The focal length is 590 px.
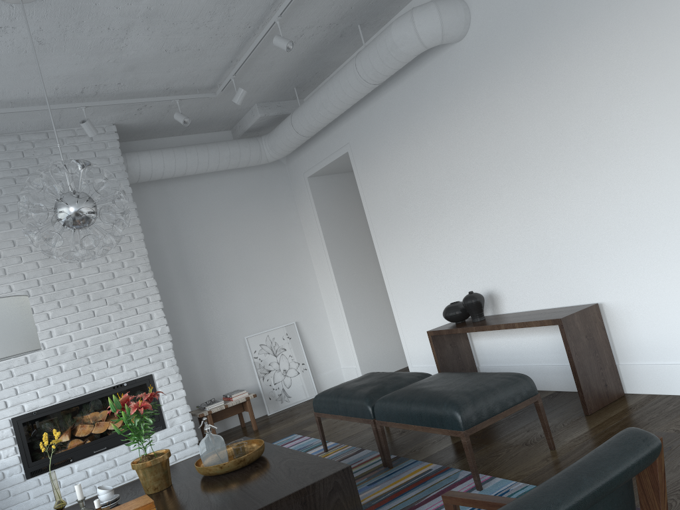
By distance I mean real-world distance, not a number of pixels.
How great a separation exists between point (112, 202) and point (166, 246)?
10.6 feet

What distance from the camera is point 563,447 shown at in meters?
3.24

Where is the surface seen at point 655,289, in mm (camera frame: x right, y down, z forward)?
(1897, 205, 3538)

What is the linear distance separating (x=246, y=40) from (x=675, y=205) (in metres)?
3.26

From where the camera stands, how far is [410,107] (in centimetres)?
503

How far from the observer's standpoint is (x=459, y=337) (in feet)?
16.1

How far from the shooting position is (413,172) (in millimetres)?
5180

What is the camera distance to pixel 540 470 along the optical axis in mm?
3019

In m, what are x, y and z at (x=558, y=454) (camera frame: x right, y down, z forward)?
(1.17, 1.07, 3.16)

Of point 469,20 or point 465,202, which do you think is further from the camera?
point 465,202

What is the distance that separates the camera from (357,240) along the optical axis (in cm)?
697

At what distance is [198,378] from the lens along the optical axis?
244 inches

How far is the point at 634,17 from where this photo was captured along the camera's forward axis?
330 cm

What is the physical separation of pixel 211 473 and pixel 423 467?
4.12 ft

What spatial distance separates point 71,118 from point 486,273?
12.6ft

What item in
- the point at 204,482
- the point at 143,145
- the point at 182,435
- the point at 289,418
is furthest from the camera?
the point at 143,145

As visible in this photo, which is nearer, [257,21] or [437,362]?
[257,21]

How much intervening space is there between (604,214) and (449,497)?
92.6 inches

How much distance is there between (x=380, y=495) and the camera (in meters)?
3.24

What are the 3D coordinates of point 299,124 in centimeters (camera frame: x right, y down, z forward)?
(-40, -128, 580)

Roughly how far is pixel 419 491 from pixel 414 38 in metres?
3.06

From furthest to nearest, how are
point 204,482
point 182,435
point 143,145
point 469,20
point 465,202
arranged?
point 143,145 > point 182,435 > point 465,202 > point 469,20 > point 204,482

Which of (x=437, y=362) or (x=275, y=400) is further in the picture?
(x=275, y=400)
